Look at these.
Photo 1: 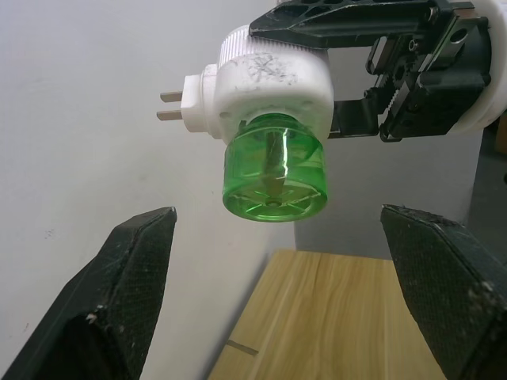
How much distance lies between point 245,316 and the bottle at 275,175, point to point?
About 38.0 centimetres
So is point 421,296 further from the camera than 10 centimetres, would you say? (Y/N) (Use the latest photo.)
N
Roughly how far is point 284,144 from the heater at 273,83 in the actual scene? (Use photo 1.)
About 2.1 centimetres
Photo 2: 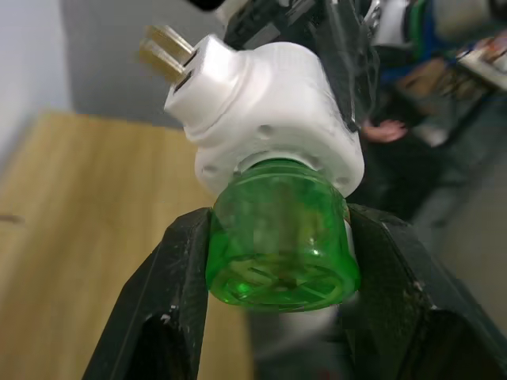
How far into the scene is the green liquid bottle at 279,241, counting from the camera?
About 7.2 centimetres
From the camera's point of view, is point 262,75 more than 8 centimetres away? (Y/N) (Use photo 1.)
Y
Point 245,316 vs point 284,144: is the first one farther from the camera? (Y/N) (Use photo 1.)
Y
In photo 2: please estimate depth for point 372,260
About 7.6 centimetres
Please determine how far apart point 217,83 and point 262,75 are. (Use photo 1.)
About 1.8 centimetres
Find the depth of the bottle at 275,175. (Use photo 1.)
About 10.2 centimetres
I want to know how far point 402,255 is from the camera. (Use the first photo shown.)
About 9.0 centimetres
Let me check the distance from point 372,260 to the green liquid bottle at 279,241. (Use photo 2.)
About 2.4 centimetres
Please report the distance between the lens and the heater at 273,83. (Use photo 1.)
About 10.6 centimetres
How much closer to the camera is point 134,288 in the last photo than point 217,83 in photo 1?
5.1 centimetres
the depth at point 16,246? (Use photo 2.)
About 32.7 centimetres
